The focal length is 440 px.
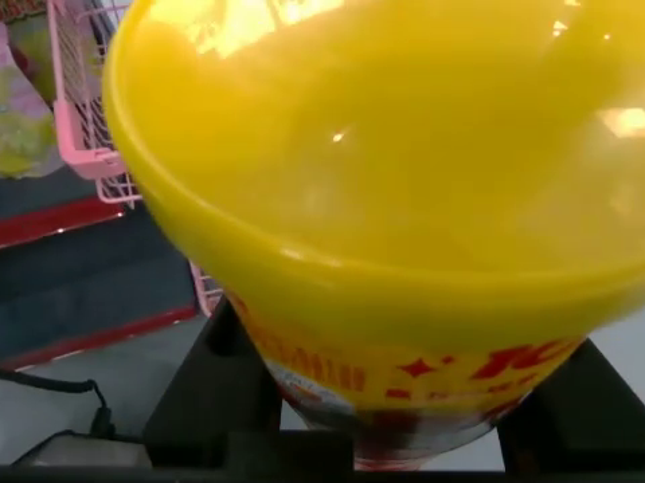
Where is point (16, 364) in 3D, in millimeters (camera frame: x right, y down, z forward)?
(-642, 259, 958)

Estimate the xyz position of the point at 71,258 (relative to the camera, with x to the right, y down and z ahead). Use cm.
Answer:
(-55.6, 3.8, 100.7)

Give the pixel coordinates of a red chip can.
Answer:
(437, 175)

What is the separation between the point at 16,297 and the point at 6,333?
0.252ft

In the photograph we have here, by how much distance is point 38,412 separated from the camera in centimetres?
98.0

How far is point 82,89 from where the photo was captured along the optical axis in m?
0.485

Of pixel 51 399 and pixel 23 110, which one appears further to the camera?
pixel 51 399

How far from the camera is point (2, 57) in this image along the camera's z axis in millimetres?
504

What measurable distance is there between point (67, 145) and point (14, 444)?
0.864 m

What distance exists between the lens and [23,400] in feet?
3.237

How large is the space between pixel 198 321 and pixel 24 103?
610 mm

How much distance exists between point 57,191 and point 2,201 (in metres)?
0.072

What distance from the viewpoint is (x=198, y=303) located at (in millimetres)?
988

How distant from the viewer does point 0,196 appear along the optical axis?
0.628 meters

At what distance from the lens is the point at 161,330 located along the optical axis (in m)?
1.039

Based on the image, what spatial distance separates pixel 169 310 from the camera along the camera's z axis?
978 millimetres

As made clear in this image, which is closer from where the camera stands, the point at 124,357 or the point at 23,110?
the point at 23,110
